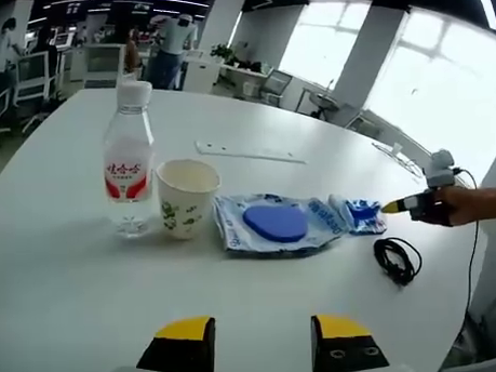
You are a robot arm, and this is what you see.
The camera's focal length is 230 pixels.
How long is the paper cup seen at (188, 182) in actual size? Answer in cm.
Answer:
roughly 9.3 centimeters
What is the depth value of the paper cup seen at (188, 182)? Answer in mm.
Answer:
roughly 270 millimeters
